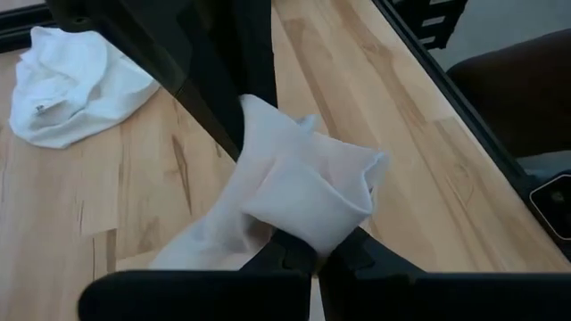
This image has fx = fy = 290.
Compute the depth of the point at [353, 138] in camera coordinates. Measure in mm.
304 mm.
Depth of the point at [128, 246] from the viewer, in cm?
25.9 cm.
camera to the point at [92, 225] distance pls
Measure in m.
0.272 m.
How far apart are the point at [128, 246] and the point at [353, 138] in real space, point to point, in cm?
24.0 cm.
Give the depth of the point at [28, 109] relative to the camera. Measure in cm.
31.5 cm.
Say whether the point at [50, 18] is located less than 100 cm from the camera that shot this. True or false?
True.
